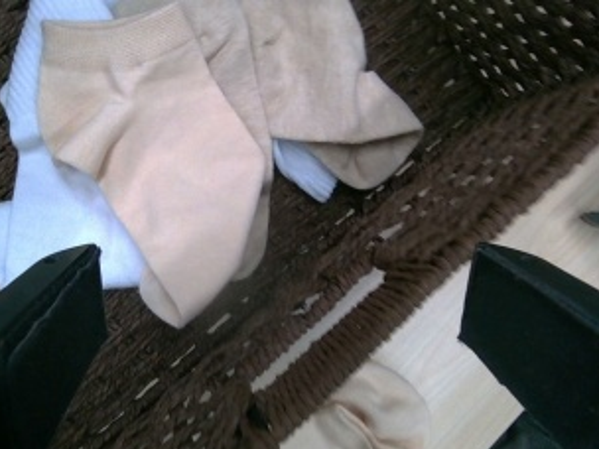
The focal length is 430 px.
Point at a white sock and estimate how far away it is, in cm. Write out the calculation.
Pixel: (302, 168)
Edges: (291, 179), (313, 156)
Size in the image = √((313 − 291)² + (179 − 156)²) = 32 px
Real size ≈ 1.8 cm
Distance = focal length × real size / size in the image = 430 × 1.8 / 32 = 24.2 cm
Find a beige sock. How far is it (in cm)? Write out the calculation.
Pixel: (142, 125)
Edges: (84, 24), (228, 278)
Size in the image = √((228 − 84)² + (278 − 24)²) = 292 px
Real size ≈ 13.2 cm
Distance = focal length × real size / size in the image = 430 × 13.2 / 292 = 19.4 cm
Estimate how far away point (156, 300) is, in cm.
19.9
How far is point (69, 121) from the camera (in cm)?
20.5
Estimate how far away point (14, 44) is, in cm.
22.4
